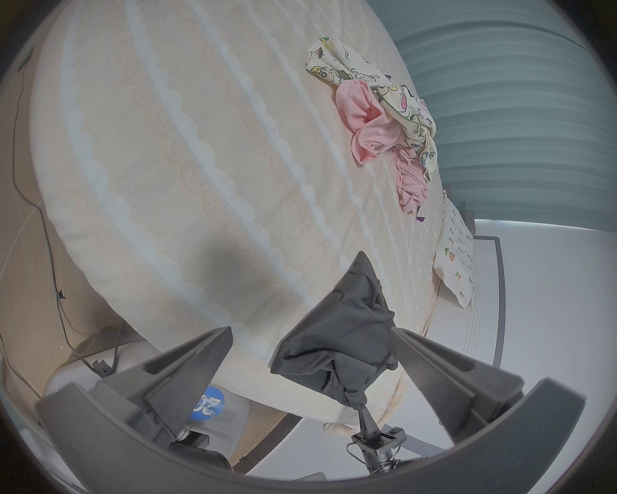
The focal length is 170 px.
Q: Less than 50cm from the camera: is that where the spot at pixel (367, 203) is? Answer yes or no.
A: Yes
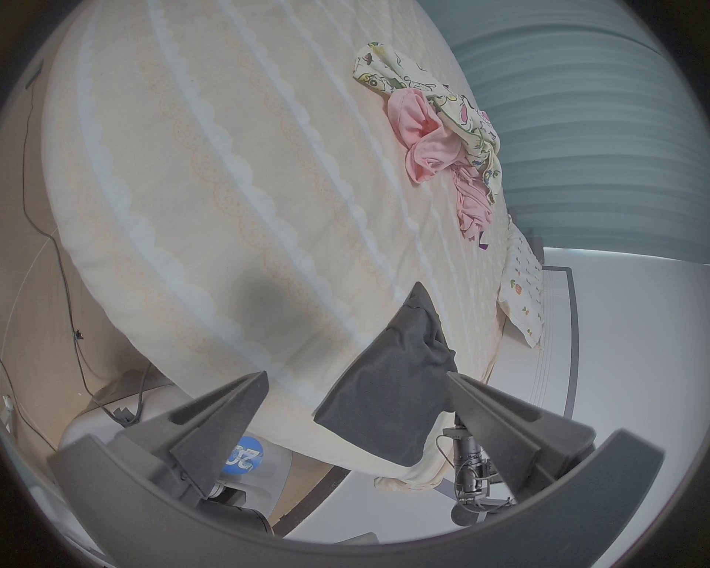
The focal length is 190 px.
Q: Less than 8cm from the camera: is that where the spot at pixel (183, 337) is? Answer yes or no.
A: No
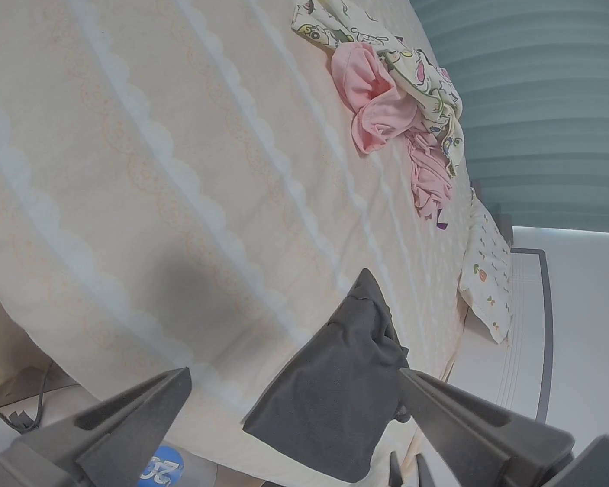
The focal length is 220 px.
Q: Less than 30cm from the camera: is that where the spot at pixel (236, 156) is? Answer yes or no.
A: Yes
